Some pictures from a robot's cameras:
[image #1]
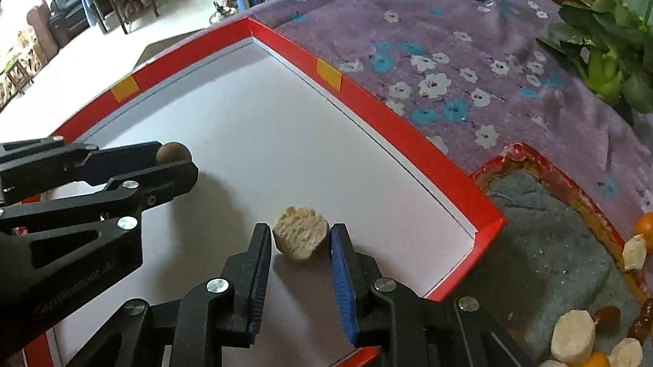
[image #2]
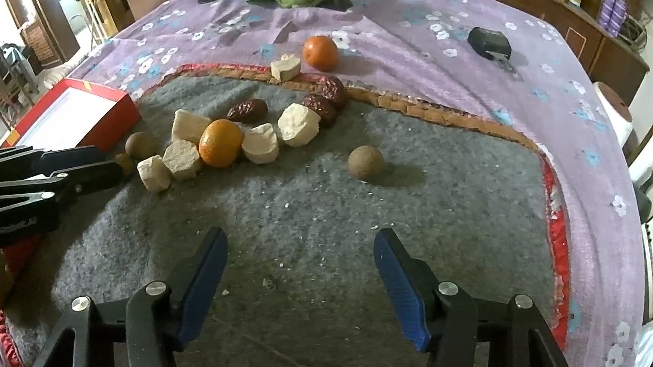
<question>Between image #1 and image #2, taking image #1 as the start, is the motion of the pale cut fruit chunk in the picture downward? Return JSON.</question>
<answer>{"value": "no"}</answer>
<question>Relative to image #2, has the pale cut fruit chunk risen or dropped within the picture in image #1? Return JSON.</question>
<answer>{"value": "dropped"}</answer>
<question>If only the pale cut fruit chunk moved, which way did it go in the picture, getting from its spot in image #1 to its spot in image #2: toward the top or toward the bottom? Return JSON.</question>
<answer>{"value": "toward the top"}</answer>
